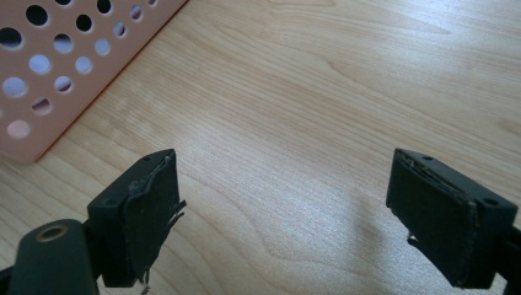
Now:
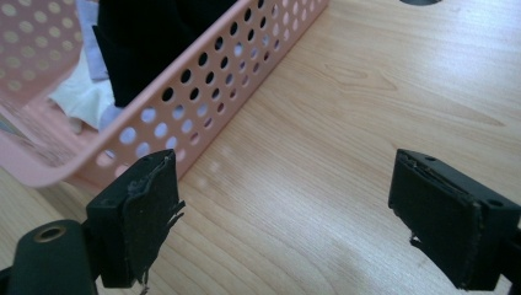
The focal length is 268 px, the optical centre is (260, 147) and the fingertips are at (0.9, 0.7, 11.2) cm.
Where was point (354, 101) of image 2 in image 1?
[286, 20]
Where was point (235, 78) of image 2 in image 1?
out of view
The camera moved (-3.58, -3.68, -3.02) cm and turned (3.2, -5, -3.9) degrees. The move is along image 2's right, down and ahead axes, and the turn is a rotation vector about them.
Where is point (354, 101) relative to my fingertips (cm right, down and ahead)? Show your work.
In image 1: (286, 20)
Lens distortion: small
Without the rotation = (286, 20) rotated by (-3.2, 5, 3.9) degrees = (317, 39)
Disparity in y = 39 - 101 = -62 px
Pixels from centre = 39 - 147 = -108 px
Depth = (focal length * move down - pixels from centre * move ahead) / disparity = (268 * (-3.68) - (-108) * (-3.02)) / (-62) = (-986.24 - 326.16) / (-62) = -1312.4 / (-62) = 21.2 cm
Right of the camera = (x - centre x) * depth / focal length = (354 - 260) * 21.2 / 268 = 7.4 cm
Down from the camera = (y - centre y) * depth / focal length = (101 - 147) * 21.2 / 268 = -3.6 cm
Offset = (right, down, depth) - fingertips = (7.4, -3.6, 21.2) - (0.9, 0.7, 11.2) = (6.5, -4.3, 10.0) cm
If I closed now, would that point be between the fingertips? no
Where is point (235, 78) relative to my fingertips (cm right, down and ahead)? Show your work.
In image 1: out of view, so can't triangulate
Depth: about 19.4 cm
Right of the camera = (x - centre x) * depth / focal length = (235 - 260) * 19.4 / 268 = -1.8 cm
Down from the camera = (y - centre y) * depth / focal length = (78 - 147) * 19.4 / 268 = -5.0 cm
Offset = (right, down, depth) - fingertips = (-1.8, -5.0, 19.4) - (0.9, 0.7, 11.2) = (-2.7, -5.7, 8.2) cm
If I closed now, would that point be between the fingertips? no
